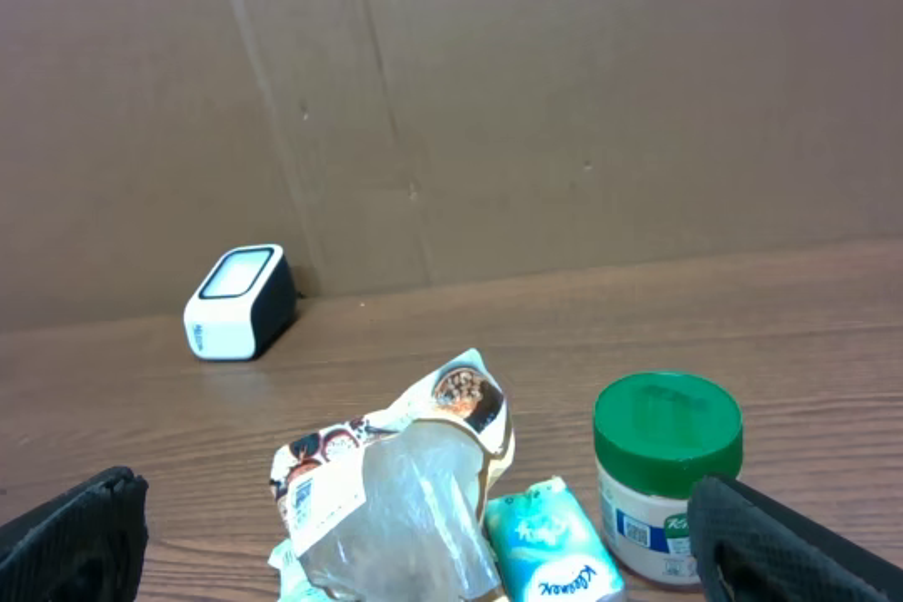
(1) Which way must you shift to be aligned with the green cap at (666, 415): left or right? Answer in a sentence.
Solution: The lateral correction needed for the green cap at (666, 415) is to the right.
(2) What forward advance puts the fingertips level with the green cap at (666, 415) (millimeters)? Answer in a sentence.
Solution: The approach depth from the fingertips to the green cap at (666, 415) is about 136 mm.
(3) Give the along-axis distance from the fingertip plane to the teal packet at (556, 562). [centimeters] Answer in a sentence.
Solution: Ignoring sideways offset, the teal packet at (556, 562) is ahead of the fingertips along the tool axis by 11.0 cm.
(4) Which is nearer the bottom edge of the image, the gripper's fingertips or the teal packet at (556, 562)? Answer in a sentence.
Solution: The teal packet at (556, 562) is nearer the bottom of the image than the gripper's fingertips.
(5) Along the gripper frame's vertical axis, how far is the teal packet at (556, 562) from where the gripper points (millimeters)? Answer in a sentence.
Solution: The TCP, moving up or down in gripper coordinates to center on the teal packet at (556, 562), needs to go 149 mm down.
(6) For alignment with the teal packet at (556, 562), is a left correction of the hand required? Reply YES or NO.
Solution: NO
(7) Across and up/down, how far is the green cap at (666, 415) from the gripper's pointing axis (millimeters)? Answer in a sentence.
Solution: The alignment correction needed for the green cap at (666, 415) in the gripper's frame is 109 mm right and 83 mm down.
